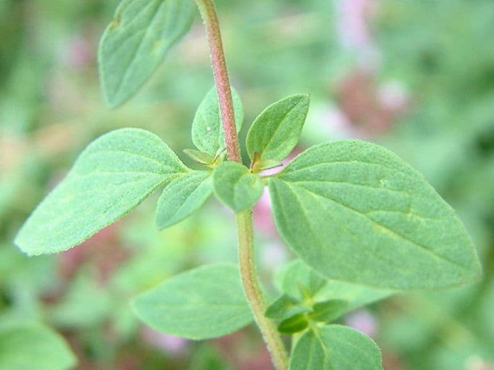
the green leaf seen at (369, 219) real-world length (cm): 3
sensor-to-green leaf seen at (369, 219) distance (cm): 13
